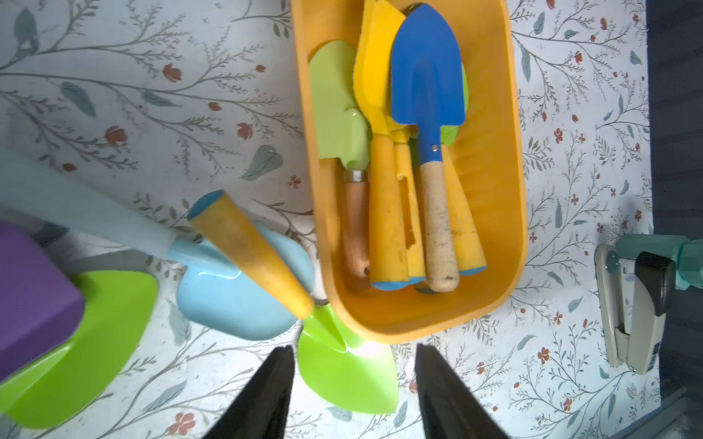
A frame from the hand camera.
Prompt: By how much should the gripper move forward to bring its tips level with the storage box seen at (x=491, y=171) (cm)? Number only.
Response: 13.8

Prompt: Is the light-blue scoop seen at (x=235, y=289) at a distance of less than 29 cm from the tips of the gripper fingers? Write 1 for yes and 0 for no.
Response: 1

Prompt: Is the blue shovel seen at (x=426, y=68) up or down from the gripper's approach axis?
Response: up

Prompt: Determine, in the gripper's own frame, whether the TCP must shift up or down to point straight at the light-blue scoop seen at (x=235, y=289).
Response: down

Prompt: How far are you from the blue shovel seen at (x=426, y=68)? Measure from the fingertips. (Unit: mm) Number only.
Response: 196

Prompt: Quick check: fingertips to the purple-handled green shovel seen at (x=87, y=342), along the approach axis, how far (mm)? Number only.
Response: 40

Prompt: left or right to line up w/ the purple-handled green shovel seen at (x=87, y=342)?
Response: left

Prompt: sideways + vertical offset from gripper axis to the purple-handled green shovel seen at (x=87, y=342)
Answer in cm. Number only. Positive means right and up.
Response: (-16.1, -4.3)

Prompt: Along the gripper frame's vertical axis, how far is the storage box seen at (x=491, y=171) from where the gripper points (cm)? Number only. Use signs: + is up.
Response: 2.8

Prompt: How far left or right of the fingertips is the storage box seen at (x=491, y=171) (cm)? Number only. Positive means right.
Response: 11.8

